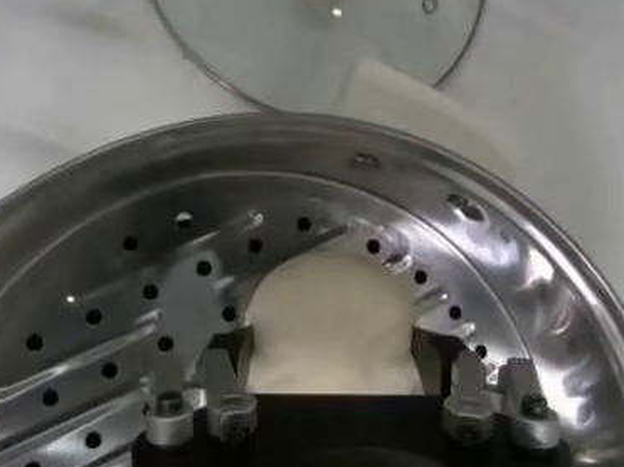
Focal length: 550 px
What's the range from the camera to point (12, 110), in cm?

36.3 centimetres.

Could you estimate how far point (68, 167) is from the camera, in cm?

19.4 centimetres.

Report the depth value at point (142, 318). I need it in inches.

9.5 inches.

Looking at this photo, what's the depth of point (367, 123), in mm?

228 millimetres.

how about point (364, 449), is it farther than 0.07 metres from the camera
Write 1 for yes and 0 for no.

1

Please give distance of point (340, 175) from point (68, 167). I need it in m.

0.110 metres.

